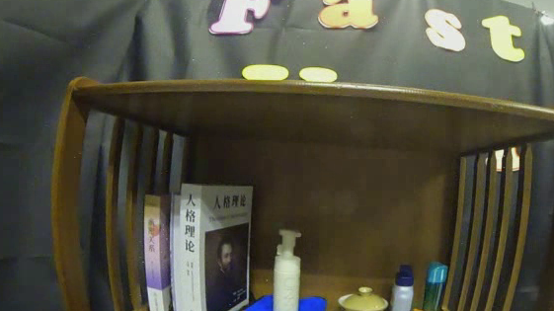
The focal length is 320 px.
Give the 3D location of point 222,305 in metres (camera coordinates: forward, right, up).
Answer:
(0.462, -0.096, -0.271)

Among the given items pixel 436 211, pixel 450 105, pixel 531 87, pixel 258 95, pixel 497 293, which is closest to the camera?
pixel 450 105

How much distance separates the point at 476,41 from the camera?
0.95 metres

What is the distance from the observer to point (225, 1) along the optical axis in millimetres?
1125

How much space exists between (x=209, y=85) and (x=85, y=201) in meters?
0.86

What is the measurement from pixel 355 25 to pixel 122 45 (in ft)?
2.84

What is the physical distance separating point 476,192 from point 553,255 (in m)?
0.25

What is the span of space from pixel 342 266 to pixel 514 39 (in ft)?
3.81

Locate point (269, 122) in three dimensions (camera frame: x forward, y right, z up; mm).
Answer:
(434, -11, 50)

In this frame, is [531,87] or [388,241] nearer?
[388,241]

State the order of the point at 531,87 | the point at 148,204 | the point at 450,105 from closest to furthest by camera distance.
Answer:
the point at 450,105
the point at 148,204
the point at 531,87

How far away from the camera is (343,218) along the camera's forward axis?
0.59 m

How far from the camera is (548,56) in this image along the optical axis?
89.9cm

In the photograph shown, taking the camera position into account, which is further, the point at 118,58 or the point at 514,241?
the point at 118,58

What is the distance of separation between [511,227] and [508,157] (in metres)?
0.11

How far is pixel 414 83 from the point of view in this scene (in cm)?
95.7

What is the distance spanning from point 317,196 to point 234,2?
0.96m

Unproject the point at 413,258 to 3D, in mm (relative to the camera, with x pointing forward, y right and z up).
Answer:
(553, 258, -226)

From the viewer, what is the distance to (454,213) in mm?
534

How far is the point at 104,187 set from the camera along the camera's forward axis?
966 millimetres

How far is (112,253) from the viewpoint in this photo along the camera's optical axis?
15.41 inches

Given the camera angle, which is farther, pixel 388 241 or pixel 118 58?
pixel 118 58

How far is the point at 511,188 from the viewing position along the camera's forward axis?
35.1 centimetres
